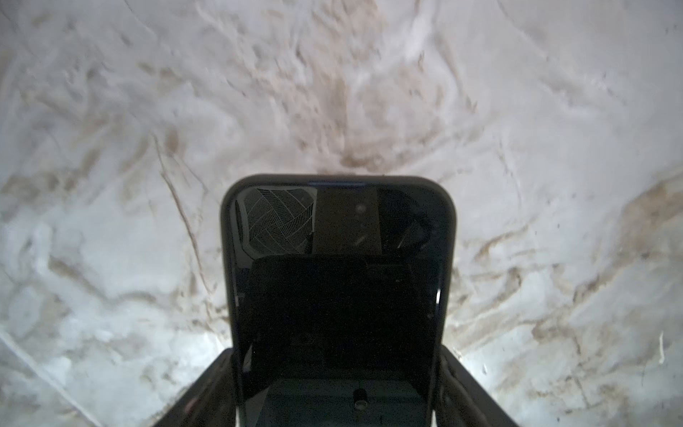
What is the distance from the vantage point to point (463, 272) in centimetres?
13.7

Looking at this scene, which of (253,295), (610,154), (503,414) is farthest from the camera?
(610,154)

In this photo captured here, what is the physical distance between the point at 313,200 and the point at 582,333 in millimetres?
171

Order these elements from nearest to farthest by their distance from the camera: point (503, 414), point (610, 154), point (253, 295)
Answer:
point (503, 414), point (253, 295), point (610, 154)

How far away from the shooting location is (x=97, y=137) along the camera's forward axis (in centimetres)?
14.0

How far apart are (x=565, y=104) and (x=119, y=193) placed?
0.25m

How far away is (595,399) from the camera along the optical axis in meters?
0.14

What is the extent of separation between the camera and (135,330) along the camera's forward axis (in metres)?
0.14

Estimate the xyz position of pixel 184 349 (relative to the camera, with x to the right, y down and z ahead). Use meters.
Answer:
(-0.096, 0.078, 0.143)

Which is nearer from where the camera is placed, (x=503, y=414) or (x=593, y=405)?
(x=503, y=414)

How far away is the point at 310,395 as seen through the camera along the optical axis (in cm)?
8.4

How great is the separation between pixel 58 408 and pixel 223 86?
0.22 metres

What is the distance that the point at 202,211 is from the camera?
5.51 inches

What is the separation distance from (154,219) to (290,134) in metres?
0.09

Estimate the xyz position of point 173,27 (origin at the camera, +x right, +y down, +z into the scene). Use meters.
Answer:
(-0.093, -0.096, 0.137)

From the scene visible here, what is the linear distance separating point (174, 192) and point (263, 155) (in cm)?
5.6

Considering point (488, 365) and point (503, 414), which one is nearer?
point (503, 414)

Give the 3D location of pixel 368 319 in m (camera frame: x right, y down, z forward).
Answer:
(0.009, 0.034, 0.082)

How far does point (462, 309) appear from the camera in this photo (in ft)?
0.45

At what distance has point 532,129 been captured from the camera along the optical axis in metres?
0.13

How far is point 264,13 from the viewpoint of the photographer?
13.6 centimetres

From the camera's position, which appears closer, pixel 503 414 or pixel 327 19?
pixel 503 414

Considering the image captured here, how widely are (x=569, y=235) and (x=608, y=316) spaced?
48 millimetres
